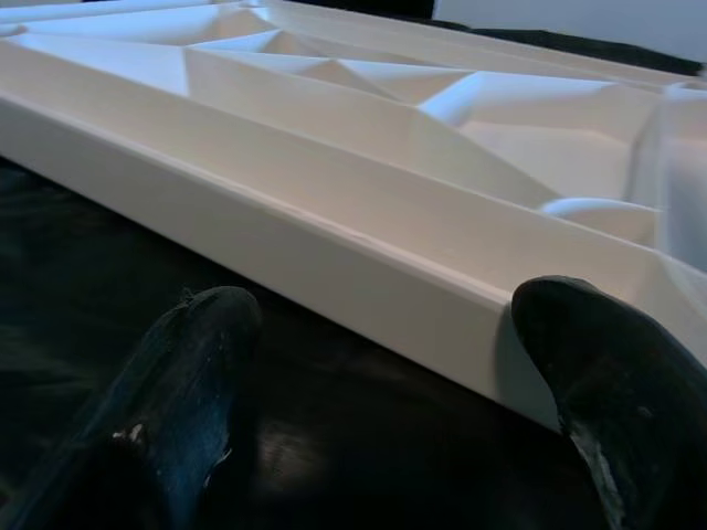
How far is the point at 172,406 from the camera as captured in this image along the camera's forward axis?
0.061m

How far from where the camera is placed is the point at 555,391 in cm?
8.3

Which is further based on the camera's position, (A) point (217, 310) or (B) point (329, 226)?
(B) point (329, 226)

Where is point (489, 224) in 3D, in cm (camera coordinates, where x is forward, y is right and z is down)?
(11.4, 3.5, -0.9)

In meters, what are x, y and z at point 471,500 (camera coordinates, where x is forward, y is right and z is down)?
(0.098, 0.026, 0.053)

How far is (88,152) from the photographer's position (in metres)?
0.154

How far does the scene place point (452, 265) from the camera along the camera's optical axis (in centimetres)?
12.3

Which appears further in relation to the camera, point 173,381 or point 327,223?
point 327,223

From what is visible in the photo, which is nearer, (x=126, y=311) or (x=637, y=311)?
(x=637, y=311)

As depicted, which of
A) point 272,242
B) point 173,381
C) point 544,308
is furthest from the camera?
point 272,242

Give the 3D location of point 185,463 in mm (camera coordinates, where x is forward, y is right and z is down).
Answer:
(66, -25, 30)

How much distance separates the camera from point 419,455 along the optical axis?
0.107 metres

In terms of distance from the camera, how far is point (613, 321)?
0.071 meters

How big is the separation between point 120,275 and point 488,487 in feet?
0.419

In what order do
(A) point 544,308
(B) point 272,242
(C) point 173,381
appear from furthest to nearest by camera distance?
(B) point 272,242 → (A) point 544,308 → (C) point 173,381

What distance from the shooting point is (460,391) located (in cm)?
12.0

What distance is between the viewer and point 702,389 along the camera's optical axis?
0.191 feet

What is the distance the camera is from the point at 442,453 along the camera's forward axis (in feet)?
0.350

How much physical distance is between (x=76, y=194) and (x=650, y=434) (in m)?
0.209

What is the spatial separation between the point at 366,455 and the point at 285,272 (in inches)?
2.13

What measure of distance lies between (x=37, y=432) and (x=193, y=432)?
0.214ft
